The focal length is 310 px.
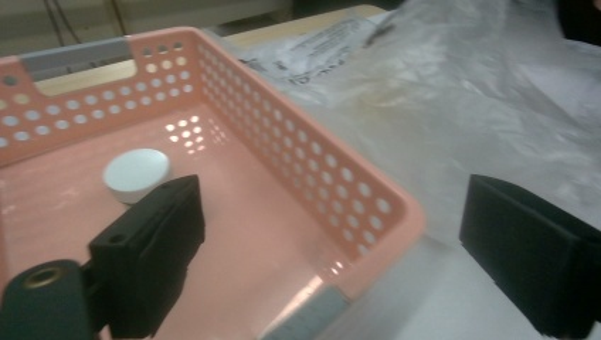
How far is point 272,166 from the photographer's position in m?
0.270

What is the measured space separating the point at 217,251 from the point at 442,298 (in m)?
0.163

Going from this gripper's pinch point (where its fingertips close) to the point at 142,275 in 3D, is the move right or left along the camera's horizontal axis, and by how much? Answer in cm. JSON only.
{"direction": "left", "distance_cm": 4.2}

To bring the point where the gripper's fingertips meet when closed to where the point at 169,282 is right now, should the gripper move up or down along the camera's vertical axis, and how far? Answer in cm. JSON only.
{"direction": "down", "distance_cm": 1.9}

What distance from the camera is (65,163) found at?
0.897 feet

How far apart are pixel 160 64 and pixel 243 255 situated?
0.686 ft

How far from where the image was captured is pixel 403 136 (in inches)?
12.93

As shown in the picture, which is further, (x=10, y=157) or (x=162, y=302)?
(x=10, y=157)

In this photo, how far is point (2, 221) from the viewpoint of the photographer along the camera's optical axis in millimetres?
229

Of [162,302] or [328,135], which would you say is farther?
[328,135]

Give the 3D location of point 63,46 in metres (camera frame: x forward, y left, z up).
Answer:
(1.174, 0.915, 0.479)

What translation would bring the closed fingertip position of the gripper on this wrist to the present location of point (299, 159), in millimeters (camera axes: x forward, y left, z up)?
(116, 10, 16)

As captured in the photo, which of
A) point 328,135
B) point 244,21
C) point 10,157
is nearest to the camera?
point 328,135

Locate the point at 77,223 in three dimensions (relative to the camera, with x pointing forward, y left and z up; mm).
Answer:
(233, 171, -40)

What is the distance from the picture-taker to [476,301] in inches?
8.35

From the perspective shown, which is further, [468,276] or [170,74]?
[170,74]

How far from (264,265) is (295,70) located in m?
0.279

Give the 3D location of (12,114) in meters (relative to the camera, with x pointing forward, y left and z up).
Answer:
(0.253, 0.239, 0.047)

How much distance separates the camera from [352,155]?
18.5 centimetres

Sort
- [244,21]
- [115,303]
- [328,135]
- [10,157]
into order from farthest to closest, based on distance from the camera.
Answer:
[244,21] > [10,157] > [328,135] > [115,303]

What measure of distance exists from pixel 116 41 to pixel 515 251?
32.2 cm

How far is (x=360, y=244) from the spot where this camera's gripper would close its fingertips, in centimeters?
10.6

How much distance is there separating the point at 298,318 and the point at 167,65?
29.2 centimetres

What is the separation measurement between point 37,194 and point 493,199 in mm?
314

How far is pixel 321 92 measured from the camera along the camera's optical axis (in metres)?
0.375

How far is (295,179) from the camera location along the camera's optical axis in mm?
247

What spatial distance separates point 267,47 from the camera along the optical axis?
1.367ft
